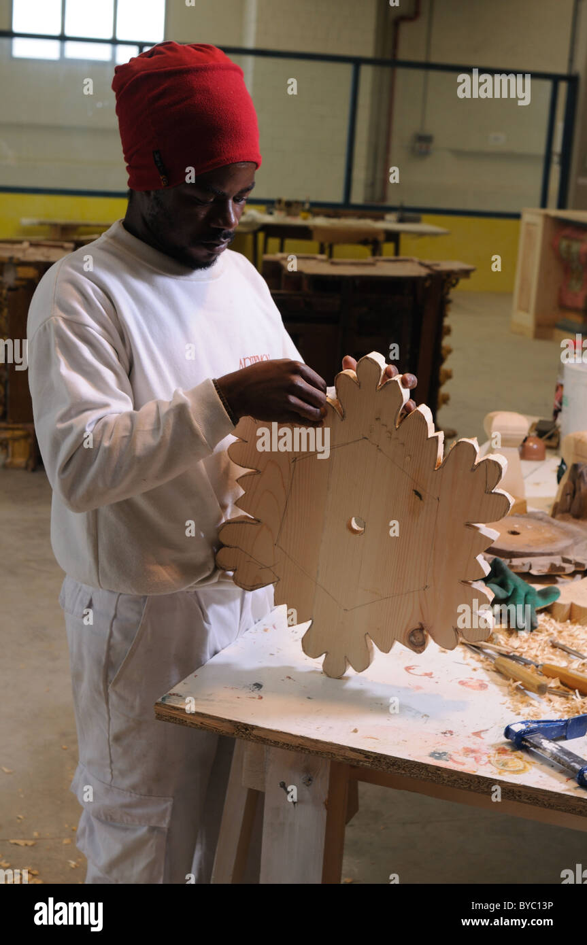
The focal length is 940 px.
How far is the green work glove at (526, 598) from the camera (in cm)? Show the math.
Edge pixels: (490, 559), (560, 595)
Real size: about 15.2 cm
Size in pixels = sqrt((560 - 490)^2 + (595 - 559)^2) = 79 px
Distance = focal length * real size / size in pixels = 940 * 15.2 / 79 = 180.9 cm
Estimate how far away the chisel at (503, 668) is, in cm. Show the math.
Edge pixels: (464, 642), (547, 690)
Real size: about 15.7 cm
Size in pixels = sqrt((547 - 464)^2 + (690 - 642)^2) = 96 px
Distance = focal length * real size / size in pixels = 940 * 15.7 / 96 = 153.7 cm
